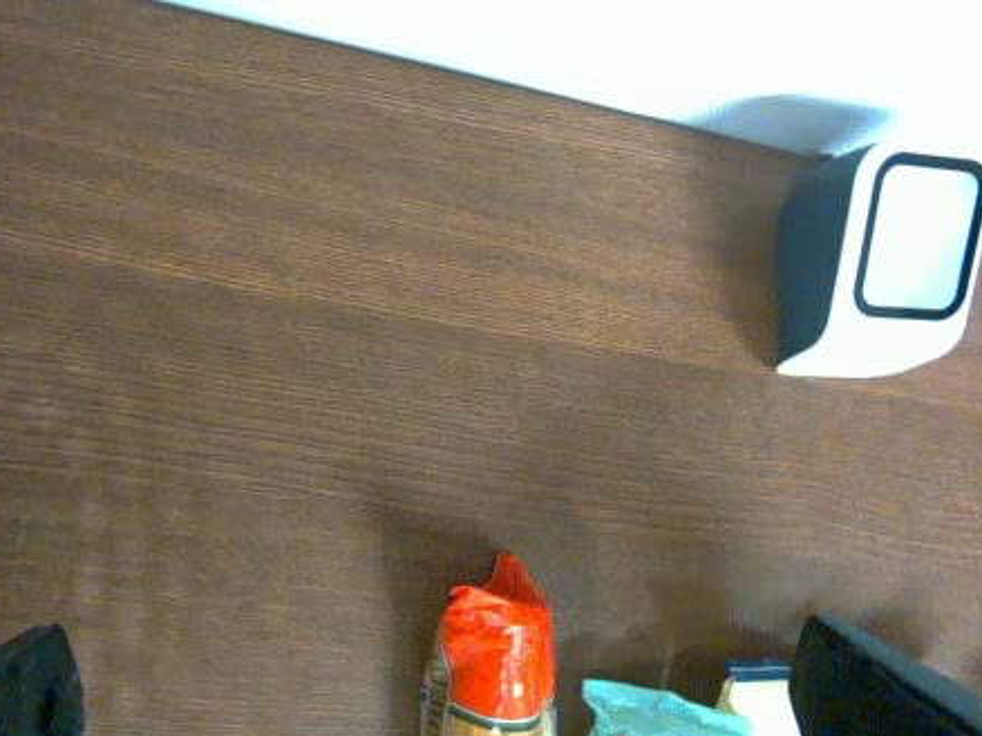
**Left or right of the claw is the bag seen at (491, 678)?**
right

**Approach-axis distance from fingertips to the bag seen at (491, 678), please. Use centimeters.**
17.2 centimeters

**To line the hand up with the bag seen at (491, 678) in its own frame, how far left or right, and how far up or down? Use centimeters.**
2.3 centimeters to the right / 18.7 centimeters down

